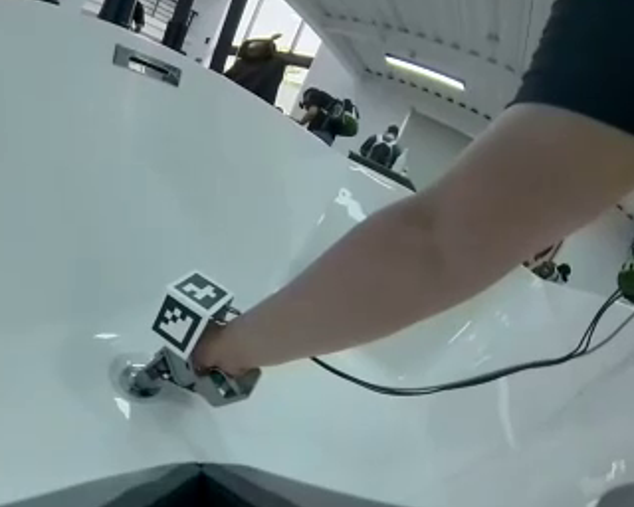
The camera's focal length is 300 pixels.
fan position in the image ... Fan not visible.
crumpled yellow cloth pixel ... Not visible.
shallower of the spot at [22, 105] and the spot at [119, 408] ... The spot at [22, 105].
